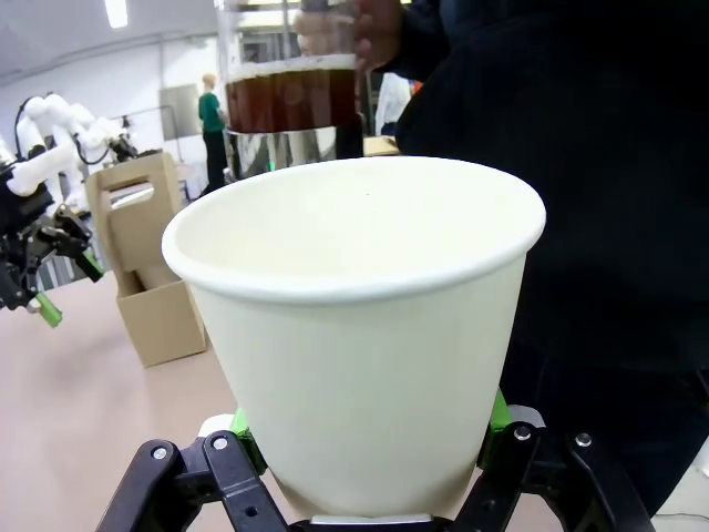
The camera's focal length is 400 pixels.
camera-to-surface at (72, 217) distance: 40 centimeters
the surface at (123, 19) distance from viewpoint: 343 centimeters
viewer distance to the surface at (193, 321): 43 centimeters
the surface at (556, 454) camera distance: 9 centimeters
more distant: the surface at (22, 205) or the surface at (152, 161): the surface at (152, 161)
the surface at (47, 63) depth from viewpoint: 379 centimeters
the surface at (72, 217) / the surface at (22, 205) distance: 9 centimeters
